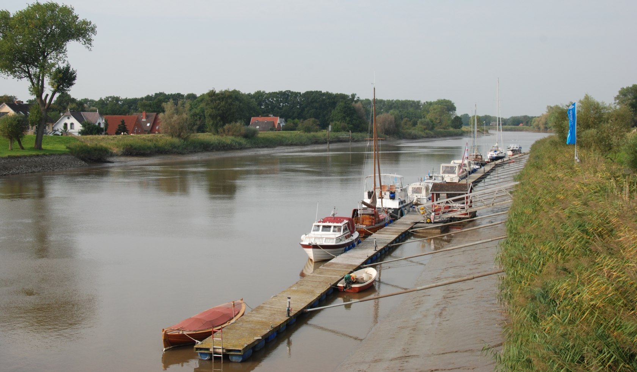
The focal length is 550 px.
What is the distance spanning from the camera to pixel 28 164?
6850cm

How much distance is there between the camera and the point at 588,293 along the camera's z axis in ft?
30.7

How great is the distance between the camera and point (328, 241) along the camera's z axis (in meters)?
26.3

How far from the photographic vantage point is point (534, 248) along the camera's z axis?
45.2 feet

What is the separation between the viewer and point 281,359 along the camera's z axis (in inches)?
635

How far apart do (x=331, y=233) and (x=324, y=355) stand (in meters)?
10.8

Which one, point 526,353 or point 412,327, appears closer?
point 526,353

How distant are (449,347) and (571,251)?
482cm

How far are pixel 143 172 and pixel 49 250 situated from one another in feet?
142

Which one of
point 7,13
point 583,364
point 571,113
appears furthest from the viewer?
point 7,13

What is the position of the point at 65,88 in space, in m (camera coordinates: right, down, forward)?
(-34.57, -13.34, 75.12)

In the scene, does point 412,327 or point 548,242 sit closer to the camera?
point 548,242

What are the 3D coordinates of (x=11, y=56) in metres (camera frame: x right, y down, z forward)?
(-38.50, -16.21, 69.06)

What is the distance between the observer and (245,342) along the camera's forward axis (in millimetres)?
15922

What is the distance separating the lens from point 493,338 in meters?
14.8

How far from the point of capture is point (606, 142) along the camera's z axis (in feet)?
127

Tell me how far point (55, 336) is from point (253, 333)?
6688 mm

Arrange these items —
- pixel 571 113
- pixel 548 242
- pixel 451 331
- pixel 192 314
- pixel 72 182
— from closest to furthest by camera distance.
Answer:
pixel 548 242 < pixel 451 331 < pixel 192 314 < pixel 571 113 < pixel 72 182

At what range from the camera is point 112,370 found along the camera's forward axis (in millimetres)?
15562

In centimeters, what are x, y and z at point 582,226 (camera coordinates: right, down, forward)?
(577, 88, 1201)

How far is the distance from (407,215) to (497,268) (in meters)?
16.4

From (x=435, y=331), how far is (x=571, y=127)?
14.7 meters

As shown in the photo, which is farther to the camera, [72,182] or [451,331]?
[72,182]
